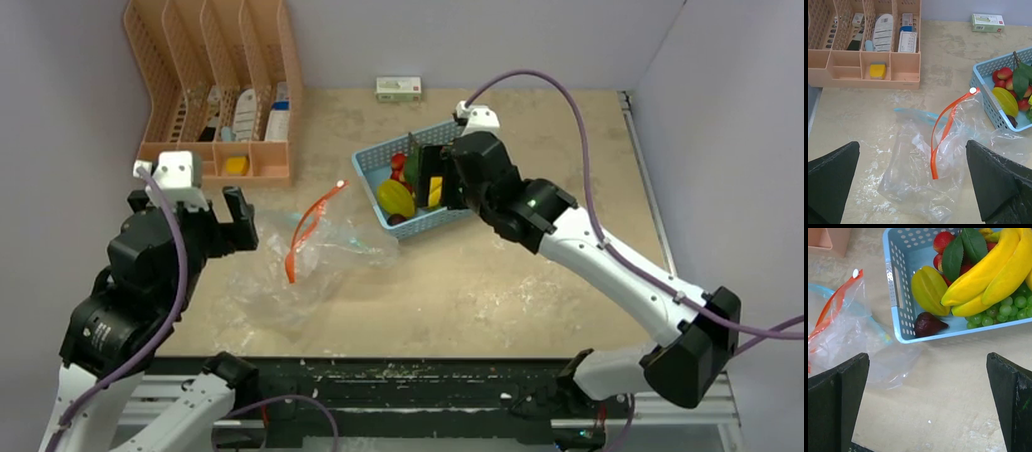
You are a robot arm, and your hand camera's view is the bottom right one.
Q: lateral offset of the basket at (890,287) from the end effector's fingertips.
Options: left: 6.2 centimetres | right: 6.2 centimetres
-> left: 6.2 centimetres
How far must you still advance to be level with the basket at (890,287)?
Options: 7.4 centimetres | 19.0 centimetres | 11.8 centimetres
-> 19.0 centimetres
